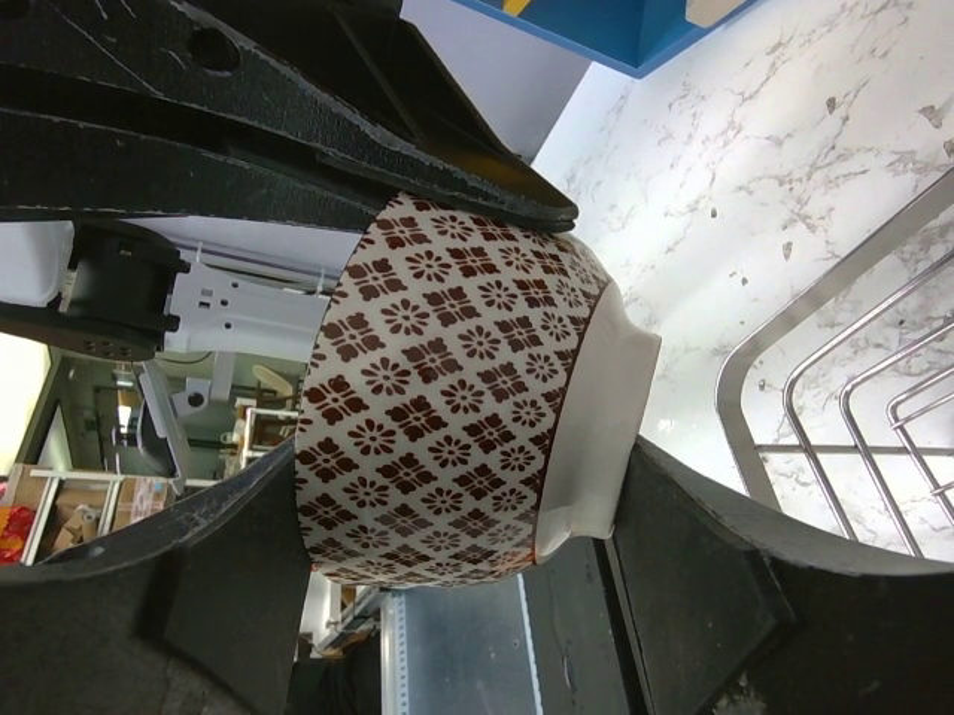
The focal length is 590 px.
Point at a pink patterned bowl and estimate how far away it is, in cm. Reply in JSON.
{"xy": [479, 379], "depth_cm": 10.9}
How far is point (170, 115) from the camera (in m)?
0.117
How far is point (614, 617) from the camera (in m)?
0.438
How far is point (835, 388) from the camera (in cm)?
30.7
